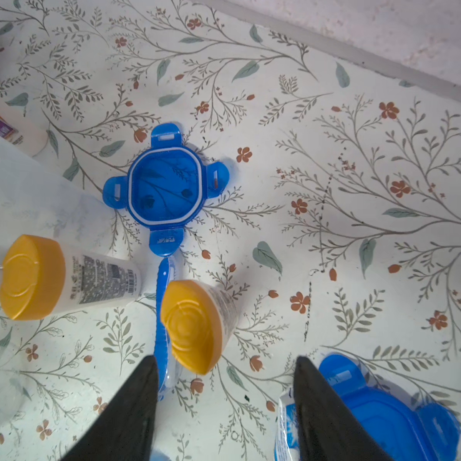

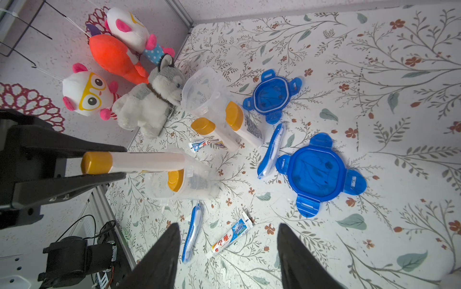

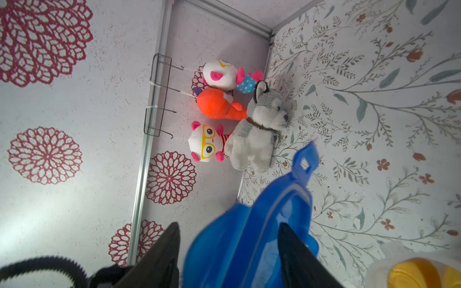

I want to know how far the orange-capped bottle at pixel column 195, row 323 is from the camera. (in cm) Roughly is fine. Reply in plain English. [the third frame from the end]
In camera coordinates, the orange-capped bottle at pixel column 195, row 323 has a depth of 12 cm.
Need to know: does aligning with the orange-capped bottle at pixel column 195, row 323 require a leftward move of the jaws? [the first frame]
yep
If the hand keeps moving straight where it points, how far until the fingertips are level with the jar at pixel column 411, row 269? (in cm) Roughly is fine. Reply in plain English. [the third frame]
For the fingertips to be even with the jar at pixel column 411, row 269, the arm must advance 1 cm.
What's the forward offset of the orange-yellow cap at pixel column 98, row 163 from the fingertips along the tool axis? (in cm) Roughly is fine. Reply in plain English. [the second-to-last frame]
The approach-axis offset between the TCP and the orange-yellow cap at pixel column 98, row 163 is 8 cm.
